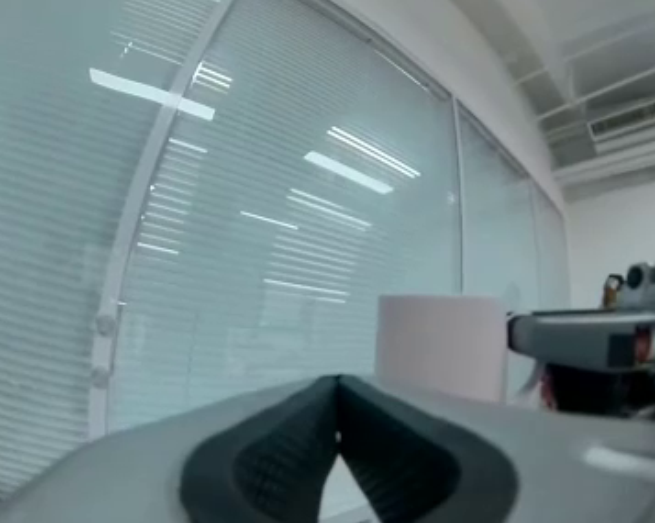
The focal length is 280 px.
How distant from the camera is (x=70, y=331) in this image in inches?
15.27

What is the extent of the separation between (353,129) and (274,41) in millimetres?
379

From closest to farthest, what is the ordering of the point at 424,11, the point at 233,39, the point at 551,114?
the point at 233,39 < the point at 424,11 < the point at 551,114

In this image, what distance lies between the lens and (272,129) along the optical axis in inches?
26.37

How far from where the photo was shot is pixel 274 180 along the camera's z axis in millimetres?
660

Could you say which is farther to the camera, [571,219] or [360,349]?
[571,219]

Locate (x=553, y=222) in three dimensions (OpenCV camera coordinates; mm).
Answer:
(2108, -328, 2169)

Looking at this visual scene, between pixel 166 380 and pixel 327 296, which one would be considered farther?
pixel 327 296

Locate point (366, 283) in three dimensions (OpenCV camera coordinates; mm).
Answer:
(111, 64, 796)

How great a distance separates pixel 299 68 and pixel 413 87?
0.620 metres

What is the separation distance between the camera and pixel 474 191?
1.262 metres

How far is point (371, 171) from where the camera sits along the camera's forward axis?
860 millimetres

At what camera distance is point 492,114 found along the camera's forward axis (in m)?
1.577

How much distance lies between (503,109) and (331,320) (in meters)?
2.130

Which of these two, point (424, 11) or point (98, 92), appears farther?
point (424, 11)

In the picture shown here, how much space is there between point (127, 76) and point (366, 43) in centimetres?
93.5

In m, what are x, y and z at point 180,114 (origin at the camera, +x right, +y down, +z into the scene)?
(-0.336, -0.333, 0.535)

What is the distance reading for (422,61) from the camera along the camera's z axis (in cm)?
116.5

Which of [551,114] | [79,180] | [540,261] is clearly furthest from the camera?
[551,114]

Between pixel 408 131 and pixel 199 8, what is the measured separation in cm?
84.8

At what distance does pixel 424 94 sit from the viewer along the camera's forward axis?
44.69 inches

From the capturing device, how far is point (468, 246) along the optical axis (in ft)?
3.823

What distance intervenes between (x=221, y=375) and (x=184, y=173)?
44.0cm
